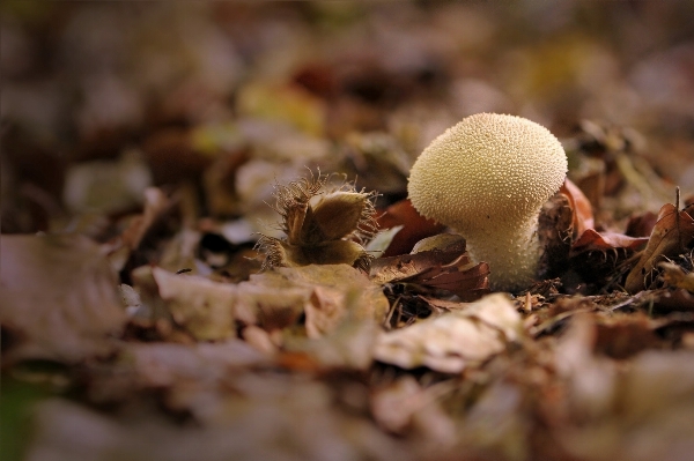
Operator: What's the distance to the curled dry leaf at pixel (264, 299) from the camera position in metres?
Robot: About 0.216 m.
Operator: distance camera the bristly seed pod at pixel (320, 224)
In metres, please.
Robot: It's about 0.248 m away.
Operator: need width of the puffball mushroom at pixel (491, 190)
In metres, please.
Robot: Probably around 0.035 m.
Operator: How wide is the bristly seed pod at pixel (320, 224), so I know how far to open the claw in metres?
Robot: Something like 0.028 m.
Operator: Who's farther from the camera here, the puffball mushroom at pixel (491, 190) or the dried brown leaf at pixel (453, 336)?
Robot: It would be the puffball mushroom.
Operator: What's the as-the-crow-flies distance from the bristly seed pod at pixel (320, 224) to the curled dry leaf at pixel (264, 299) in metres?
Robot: I'd say 0.037 m.
